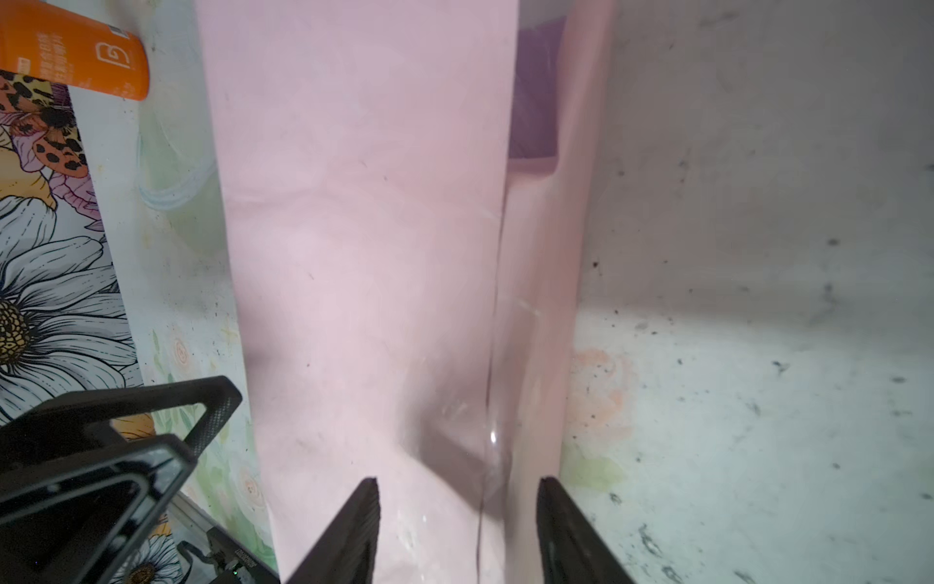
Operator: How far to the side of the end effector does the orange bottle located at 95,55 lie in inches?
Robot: left 11.9
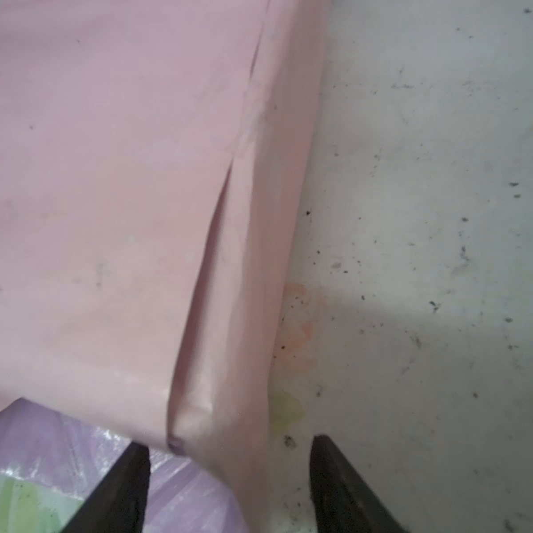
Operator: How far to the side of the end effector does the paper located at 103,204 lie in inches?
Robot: left 1.4
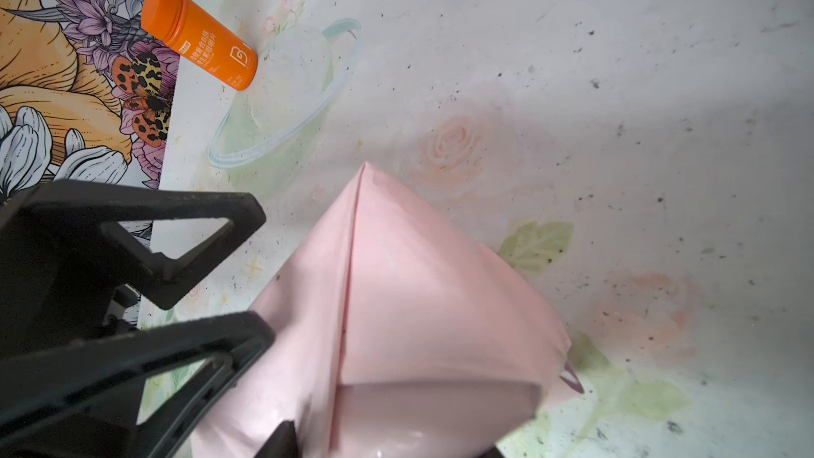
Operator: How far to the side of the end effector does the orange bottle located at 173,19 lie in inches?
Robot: left 8.2
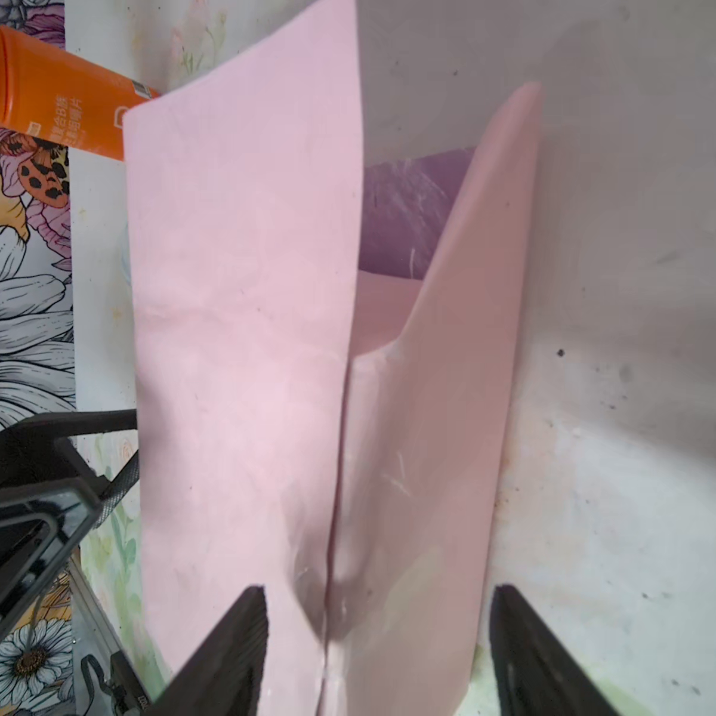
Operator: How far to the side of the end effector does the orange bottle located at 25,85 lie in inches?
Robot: left 8.2
